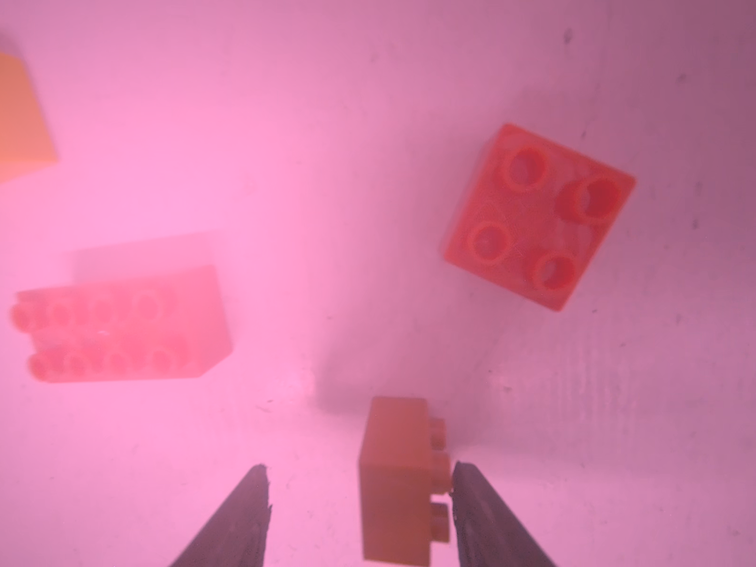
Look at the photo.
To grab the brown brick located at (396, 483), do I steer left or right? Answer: Right.
